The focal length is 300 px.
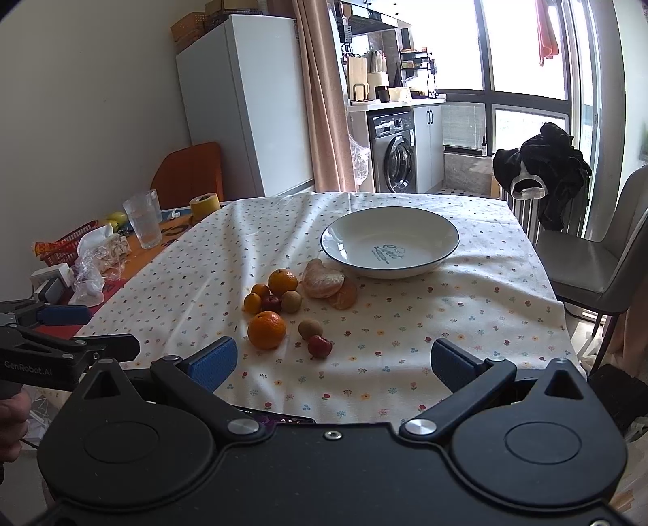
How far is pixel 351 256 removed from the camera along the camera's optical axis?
1.519 ft

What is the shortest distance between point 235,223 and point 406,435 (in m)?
0.638

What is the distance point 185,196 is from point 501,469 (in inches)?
58.30

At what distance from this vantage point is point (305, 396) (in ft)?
0.875

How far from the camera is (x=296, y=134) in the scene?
4.330 feet

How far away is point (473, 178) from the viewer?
268.3cm

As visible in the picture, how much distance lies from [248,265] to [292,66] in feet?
3.811

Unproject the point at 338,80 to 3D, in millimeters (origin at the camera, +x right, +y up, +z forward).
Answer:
(28, 942, 1317)

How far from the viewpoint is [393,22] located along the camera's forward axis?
1.800 metres

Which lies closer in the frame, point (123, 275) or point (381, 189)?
point (123, 275)

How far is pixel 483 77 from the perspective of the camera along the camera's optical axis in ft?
6.924

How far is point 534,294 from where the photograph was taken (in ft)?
1.038

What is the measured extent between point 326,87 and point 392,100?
0.841 metres

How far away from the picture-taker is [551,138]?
0.941 metres

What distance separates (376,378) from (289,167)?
1.236 meters

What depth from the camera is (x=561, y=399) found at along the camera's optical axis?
5.4cm

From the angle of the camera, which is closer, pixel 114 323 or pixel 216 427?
pixel 216 427

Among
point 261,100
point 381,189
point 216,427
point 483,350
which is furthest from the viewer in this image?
point 381,189

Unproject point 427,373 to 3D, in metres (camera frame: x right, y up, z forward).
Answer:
(0.090, -0.101, 0.265)

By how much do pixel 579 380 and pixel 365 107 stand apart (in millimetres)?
1858

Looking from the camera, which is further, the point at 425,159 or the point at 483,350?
the point at 425,159

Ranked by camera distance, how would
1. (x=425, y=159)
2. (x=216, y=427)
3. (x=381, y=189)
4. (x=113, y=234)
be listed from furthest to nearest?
(x=425, y=159), (x=381, y=189), (x=113, y=234), (x=216, y=427)

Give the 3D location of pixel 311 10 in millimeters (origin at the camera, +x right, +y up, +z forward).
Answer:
(-105, 1255, 1072)
